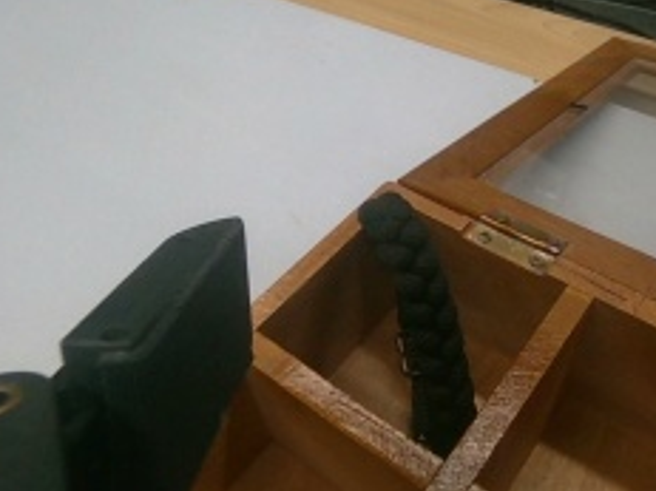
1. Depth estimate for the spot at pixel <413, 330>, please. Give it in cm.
14.7 cm
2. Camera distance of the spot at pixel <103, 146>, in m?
0.301 m
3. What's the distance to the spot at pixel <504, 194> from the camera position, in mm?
183 mm
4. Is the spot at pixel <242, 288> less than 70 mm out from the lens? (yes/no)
no
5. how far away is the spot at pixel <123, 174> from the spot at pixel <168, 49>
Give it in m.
0.106 m
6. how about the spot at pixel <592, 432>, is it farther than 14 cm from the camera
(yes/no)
yes
